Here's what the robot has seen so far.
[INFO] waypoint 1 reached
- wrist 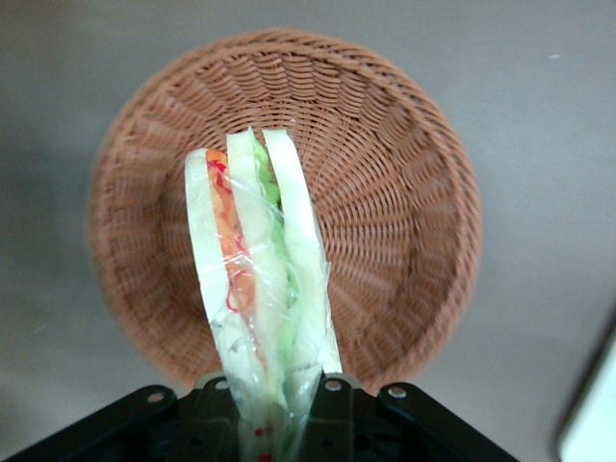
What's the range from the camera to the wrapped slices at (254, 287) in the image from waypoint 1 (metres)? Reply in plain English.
Close to 0.129 m.

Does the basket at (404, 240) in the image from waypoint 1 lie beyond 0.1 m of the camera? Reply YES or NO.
YES.

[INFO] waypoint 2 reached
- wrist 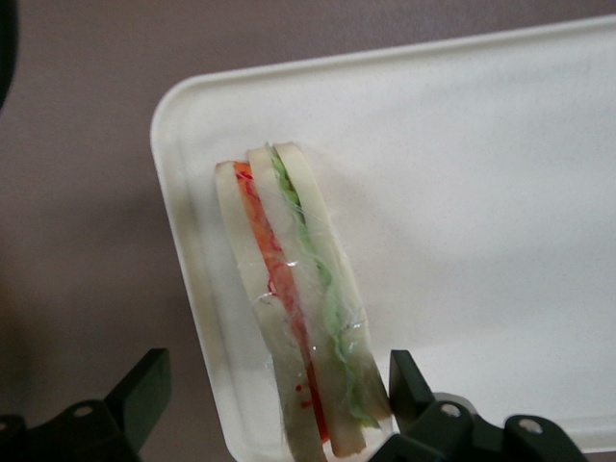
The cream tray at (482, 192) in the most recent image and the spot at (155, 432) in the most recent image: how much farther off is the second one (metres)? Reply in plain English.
The spot at (155, 432) in the most recent image sits 0.058 m further back.

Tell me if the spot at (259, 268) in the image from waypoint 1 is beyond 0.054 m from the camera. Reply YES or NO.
YES.

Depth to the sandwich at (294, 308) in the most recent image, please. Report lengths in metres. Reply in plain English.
Roughly 0.150 m.

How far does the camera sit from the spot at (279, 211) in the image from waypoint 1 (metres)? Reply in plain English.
It's about 0.143 m away.

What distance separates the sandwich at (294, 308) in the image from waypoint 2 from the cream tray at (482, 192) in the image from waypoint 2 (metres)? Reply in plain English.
It's about 0.135 m.

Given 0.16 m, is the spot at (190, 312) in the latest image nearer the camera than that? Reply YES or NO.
NO.

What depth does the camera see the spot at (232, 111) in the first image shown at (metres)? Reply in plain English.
Maybe 0.301 m.

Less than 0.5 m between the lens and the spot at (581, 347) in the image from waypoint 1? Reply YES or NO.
YES.

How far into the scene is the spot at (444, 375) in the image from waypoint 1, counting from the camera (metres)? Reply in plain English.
About 0.352 m.

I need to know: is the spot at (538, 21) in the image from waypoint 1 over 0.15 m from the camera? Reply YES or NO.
YES.

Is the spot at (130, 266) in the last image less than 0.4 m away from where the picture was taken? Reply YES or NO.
YES.

